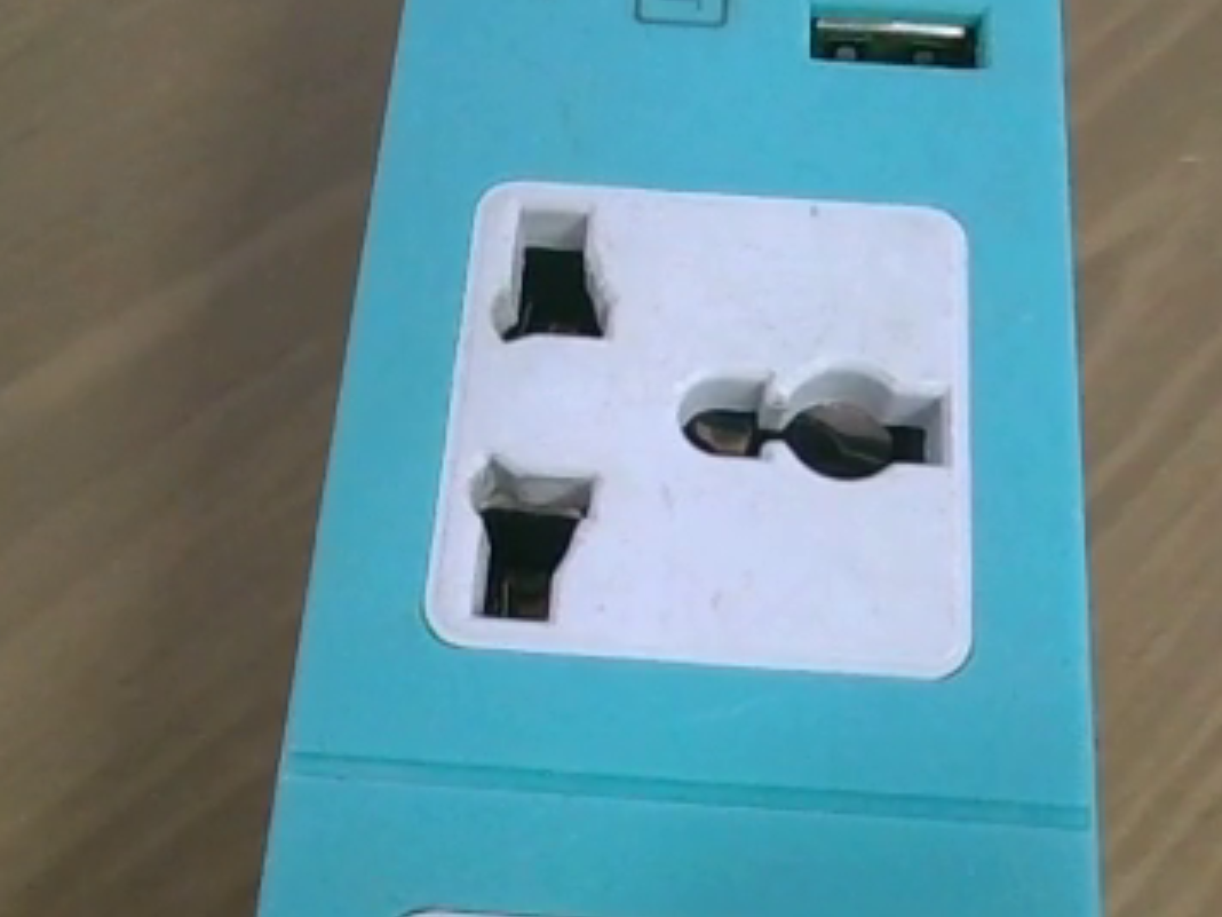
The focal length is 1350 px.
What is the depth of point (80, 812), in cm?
10.6
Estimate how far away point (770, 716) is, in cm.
7.8
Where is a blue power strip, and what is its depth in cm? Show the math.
Position in the image: (681, 540)
Edges: (314, 573), (1082, 573)
Apparent span = 1082 − 314 = 768 px
Real span ≈ 4.6 cm
Depth = focal length × real span ÷ apparent span = 1350 × 4.6 ÷ 768 = 8.1 cm
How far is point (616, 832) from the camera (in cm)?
7.5
